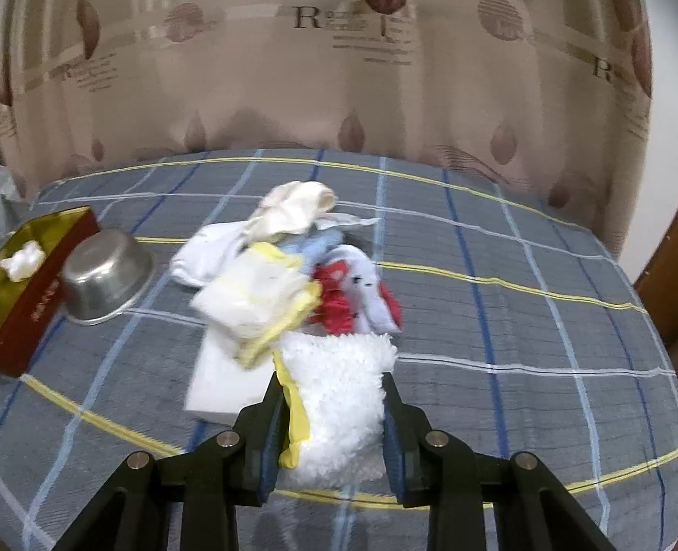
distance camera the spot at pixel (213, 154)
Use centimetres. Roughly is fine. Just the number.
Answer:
49
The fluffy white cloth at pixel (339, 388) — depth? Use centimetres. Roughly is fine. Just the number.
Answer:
10
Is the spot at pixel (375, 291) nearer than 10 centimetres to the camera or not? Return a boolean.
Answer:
False
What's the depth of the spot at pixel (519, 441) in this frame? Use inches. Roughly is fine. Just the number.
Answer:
7
